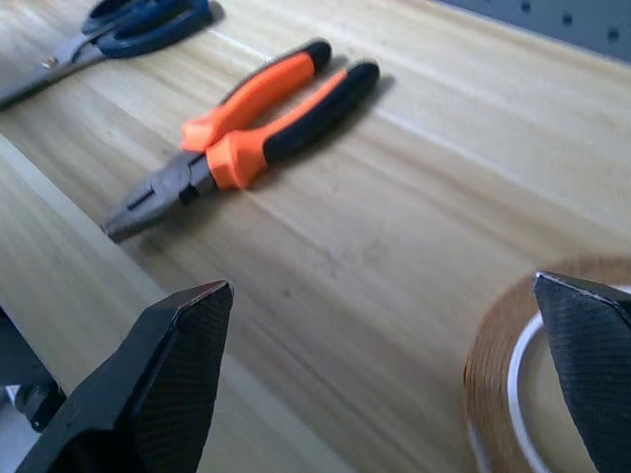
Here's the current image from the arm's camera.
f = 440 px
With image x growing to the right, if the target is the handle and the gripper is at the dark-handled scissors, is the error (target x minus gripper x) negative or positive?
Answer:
Positive.
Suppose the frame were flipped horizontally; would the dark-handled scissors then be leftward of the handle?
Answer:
No.
